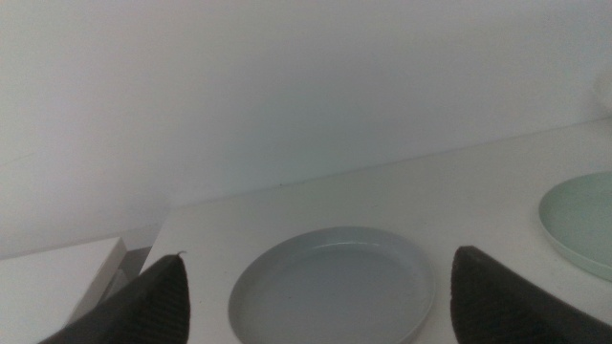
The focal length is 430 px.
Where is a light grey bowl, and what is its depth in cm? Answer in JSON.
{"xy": [338, 287], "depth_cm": 41.5}
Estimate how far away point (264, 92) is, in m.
0.598
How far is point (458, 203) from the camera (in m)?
0.514
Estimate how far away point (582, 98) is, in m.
0.639
